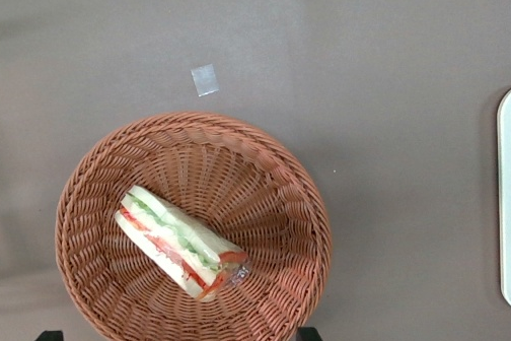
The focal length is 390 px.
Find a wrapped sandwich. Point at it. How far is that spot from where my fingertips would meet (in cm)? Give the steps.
Where the fingertips would meet: pixel (177, 316), depth ≈ 16.3 cm
Wrapped sandwich: pixel (179, 244), depth ≈ 37.2 cm
Forward = object depth - fingertip depth = 37.2 - 16.3 = 20.9 cm
Right of the fingertips ≈ -1.3 cm
Down from the fingertips ≈ -0.2 cm
Straight-line distance = √(forward² + right² + down²) = √(20.9² + (-1.3)² + (-0.2)²) = 20.9 cm
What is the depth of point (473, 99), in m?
0.42
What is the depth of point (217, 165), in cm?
44.2
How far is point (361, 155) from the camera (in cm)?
44.0
